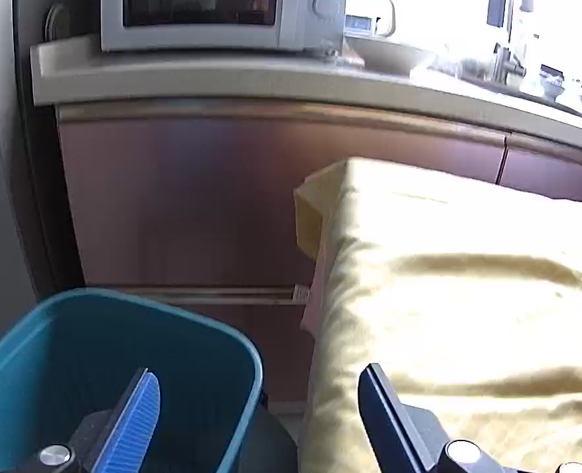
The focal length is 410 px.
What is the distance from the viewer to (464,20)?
1.003 m

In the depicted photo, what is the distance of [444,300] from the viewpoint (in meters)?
0.241

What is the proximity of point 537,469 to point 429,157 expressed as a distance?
0.536 m

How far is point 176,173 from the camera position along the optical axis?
1.859ft

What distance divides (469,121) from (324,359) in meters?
0.537

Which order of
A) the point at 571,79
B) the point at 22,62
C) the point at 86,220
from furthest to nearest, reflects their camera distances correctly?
the point at 571,79
the point at 86,220
the point at 22,62

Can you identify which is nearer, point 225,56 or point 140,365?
point 140,365

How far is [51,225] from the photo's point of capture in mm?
572

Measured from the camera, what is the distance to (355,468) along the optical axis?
143 mm

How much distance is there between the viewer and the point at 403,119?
0.577m

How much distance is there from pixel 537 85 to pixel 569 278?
47.00 inches

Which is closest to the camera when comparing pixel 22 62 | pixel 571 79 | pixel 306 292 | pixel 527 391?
pixel 527 391

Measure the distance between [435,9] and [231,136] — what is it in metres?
0.994

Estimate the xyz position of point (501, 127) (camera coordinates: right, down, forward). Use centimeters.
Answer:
(35.5, -18.8, 60.7)

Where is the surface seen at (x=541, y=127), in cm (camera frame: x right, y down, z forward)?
(44.7, -20.0, 61.2)

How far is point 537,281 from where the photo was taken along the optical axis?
275mm

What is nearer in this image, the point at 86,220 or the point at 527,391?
the point at 527,391

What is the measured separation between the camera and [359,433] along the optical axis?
0.515 ft

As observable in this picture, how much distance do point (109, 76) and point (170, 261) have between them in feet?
1.005

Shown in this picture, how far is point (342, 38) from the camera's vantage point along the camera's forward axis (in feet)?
2.307

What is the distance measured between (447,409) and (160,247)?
0.540 m

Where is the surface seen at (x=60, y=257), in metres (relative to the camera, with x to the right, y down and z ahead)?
(-0.383, 0.030, 0.602)

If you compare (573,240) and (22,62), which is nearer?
(573,240)
